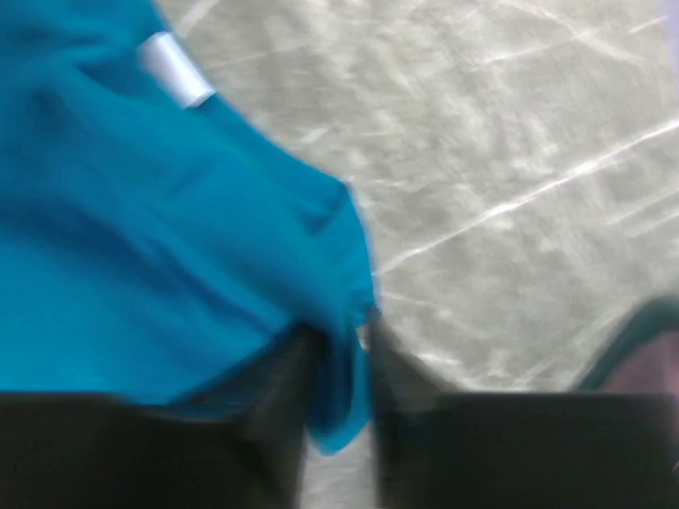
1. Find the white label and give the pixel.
<176, 67>
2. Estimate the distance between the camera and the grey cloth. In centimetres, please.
no grey cloth in this image
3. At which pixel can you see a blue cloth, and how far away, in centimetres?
<119, 220>, 16.4 centimeters
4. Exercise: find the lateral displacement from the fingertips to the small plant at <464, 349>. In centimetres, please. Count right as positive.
not visible
